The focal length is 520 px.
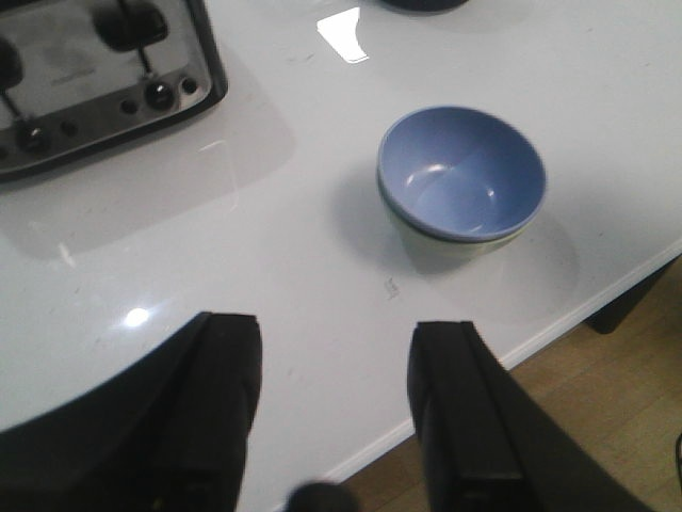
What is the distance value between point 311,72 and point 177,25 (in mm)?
167

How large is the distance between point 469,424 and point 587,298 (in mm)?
385

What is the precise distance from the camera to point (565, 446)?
0.076 meters

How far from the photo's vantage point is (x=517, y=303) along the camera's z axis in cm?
42.1

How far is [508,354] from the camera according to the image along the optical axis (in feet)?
1.304

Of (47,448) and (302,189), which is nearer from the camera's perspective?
(47,448)

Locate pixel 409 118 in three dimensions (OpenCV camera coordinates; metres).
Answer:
(0.057, -0.096, 0.441)

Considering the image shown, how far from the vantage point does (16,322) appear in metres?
0.412

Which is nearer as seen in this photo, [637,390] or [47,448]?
[47,448]

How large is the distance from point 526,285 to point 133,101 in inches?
14.97

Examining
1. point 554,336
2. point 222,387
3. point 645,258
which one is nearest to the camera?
point 222,387

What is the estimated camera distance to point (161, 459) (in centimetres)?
7.8

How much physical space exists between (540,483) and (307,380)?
330 mm

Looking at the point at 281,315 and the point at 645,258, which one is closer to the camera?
the point at 281,315

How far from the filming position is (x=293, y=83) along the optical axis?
1.860 ft

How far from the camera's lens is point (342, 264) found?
1.448 ft

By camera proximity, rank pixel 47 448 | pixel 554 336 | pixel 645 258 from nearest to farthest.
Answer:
1. pixel 47 448
2. pixel 554 336
3. pixel 645 258

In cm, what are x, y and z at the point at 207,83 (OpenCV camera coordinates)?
(-12.9, -14.2, 50.4)

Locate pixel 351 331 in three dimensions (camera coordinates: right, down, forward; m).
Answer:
(0.007, 0.077, 0.408)

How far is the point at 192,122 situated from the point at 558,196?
0.364 m

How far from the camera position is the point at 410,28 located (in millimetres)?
618

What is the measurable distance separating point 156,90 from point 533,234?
0.363m

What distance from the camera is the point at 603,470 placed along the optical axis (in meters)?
0.071
